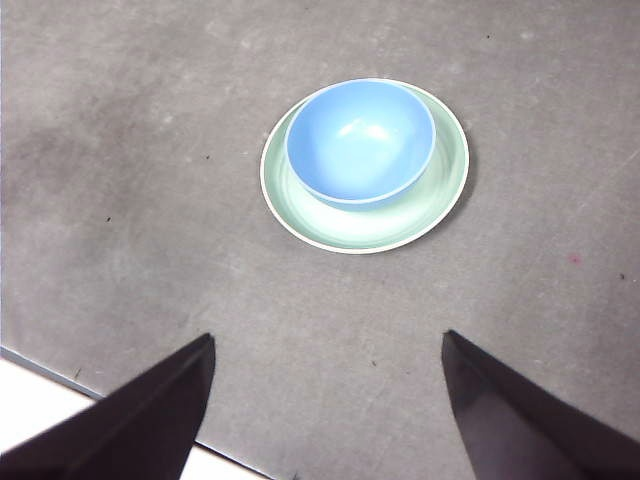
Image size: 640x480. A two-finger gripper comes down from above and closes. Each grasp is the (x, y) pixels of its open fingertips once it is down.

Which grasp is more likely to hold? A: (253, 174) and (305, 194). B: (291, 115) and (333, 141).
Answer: B

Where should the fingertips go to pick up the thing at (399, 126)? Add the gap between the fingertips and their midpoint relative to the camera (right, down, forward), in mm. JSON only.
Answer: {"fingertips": [[299, 211], [328, 169]], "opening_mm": 52, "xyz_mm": [-13, -46, 422]}

